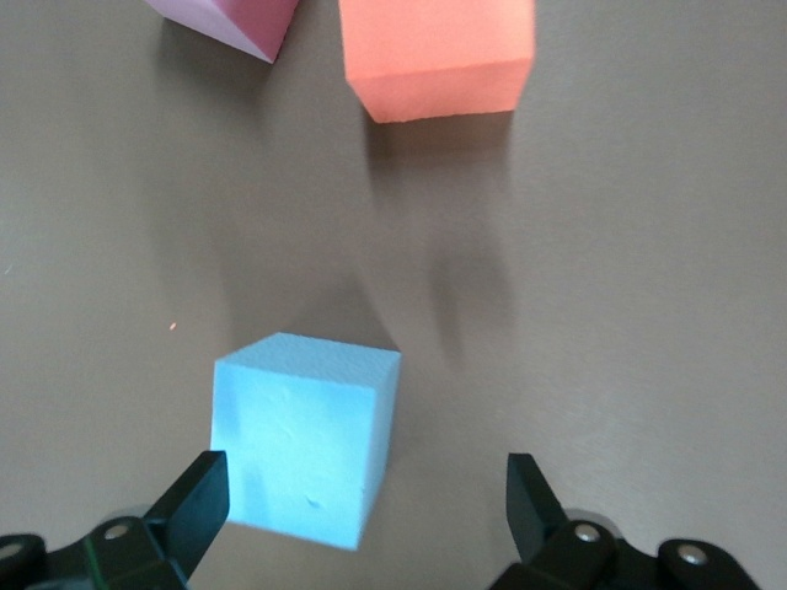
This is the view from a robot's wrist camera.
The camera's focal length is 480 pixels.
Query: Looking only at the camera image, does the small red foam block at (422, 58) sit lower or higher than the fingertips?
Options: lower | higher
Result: higher
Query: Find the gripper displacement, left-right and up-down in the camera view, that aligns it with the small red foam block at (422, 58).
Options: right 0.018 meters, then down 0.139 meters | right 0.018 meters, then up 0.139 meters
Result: right 0.018 meters, then up 0.139 meters
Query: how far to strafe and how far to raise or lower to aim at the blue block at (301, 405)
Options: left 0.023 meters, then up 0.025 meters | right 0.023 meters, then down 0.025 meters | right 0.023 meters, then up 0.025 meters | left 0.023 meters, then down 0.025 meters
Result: left 0.023 meters, then up 0.025 meters
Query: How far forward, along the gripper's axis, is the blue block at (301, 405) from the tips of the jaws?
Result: 0.005 meters
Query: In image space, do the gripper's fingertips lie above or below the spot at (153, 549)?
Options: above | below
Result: above
